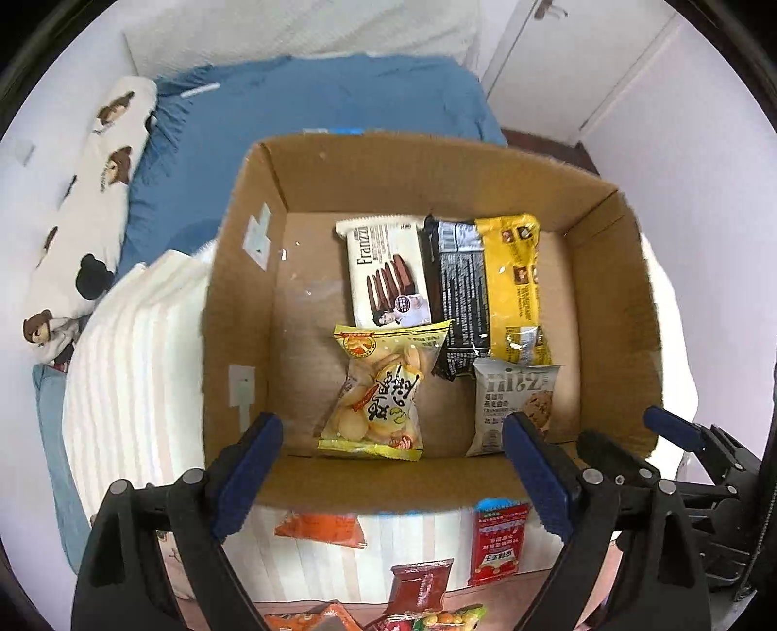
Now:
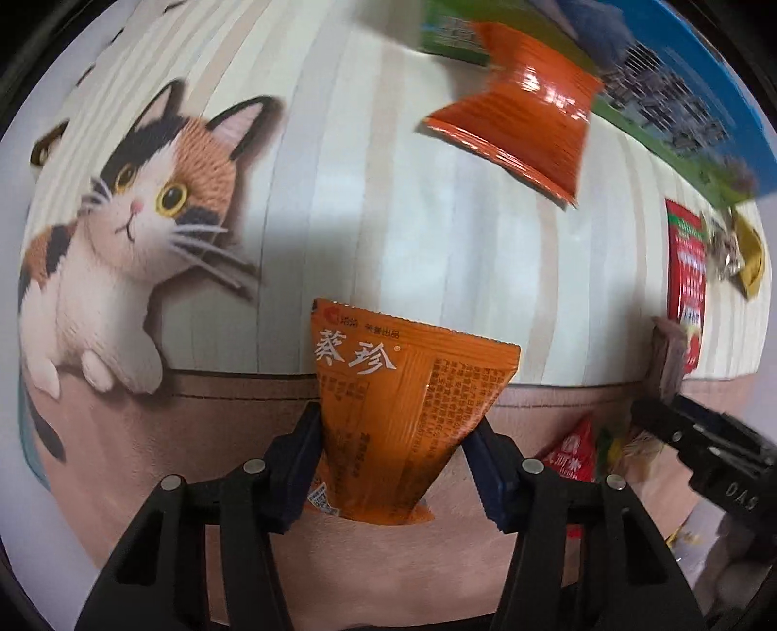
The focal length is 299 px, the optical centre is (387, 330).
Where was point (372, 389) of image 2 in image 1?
out of view
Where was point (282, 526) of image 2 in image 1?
on the gripper
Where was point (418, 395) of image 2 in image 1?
out of view
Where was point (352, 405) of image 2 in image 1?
out of view
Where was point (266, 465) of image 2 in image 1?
on the gripper
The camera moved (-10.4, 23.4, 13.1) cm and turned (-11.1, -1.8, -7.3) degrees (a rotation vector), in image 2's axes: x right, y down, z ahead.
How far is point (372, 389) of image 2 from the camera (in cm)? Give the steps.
Same point in image 1: out of view, so can't triangulate
Depth by eye: about 8.8 cm
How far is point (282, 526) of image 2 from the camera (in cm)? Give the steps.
Same point in image 1: it moves with the camera, so can't triangulate
Depth by eye: about 5.9 cm
